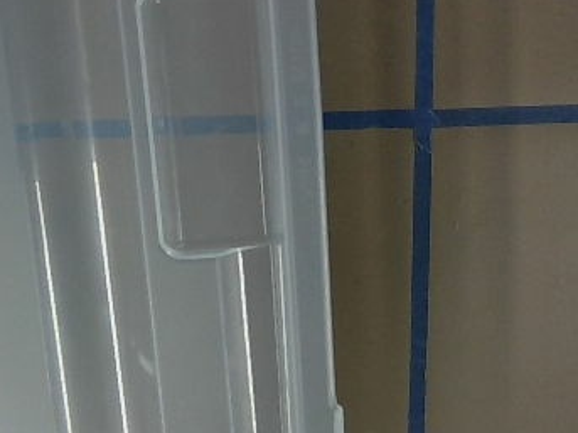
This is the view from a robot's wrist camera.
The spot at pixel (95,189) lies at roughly 43.2 centimeters from the camera.
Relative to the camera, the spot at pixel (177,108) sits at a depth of 43.0 centimeters.
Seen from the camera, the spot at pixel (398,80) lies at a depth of 44.2 centimeters.
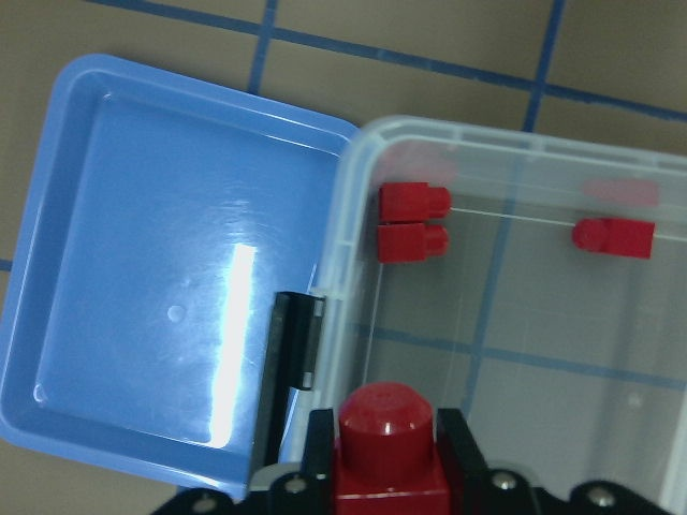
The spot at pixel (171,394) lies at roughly 44.2 centimeters from the camera.
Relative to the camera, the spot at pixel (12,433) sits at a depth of 41.4 centimeters.
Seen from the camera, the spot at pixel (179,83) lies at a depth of 39.2 centimeters.
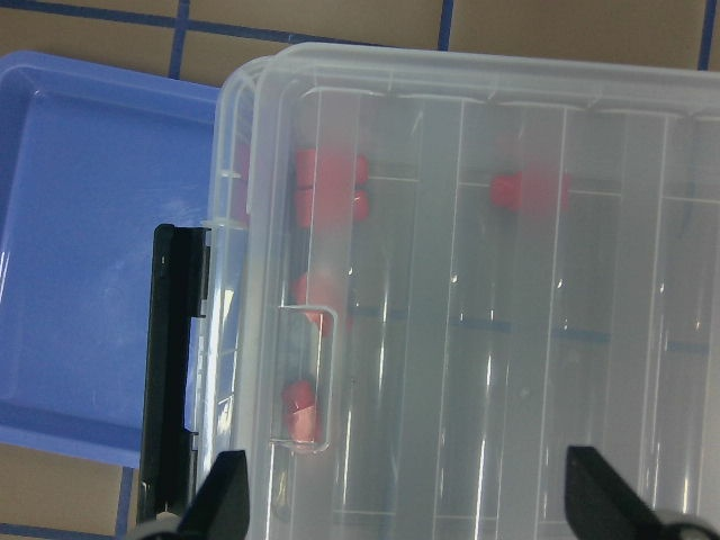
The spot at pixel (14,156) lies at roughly 46.0 centimeters from the camera.
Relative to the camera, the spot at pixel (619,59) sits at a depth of 47.8 centimeters.
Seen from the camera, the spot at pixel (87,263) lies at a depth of 46.6 centimeters.
